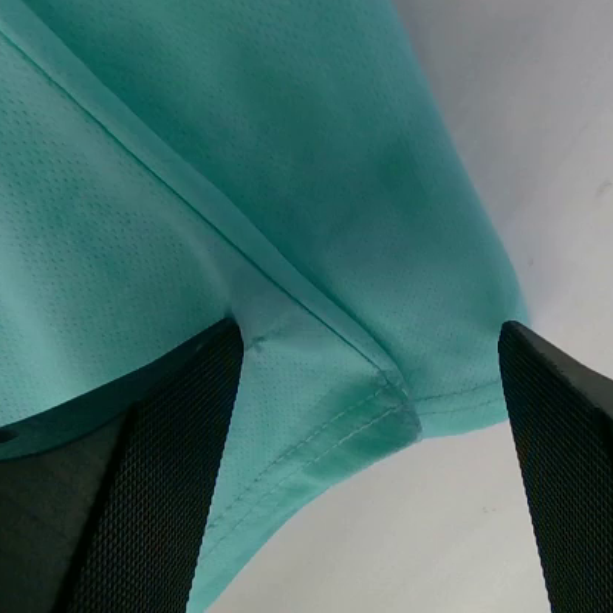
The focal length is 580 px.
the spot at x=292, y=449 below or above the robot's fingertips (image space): Below.
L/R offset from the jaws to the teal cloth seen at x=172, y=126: 4 centimeters to the left.
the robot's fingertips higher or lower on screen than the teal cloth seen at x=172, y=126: Lower.
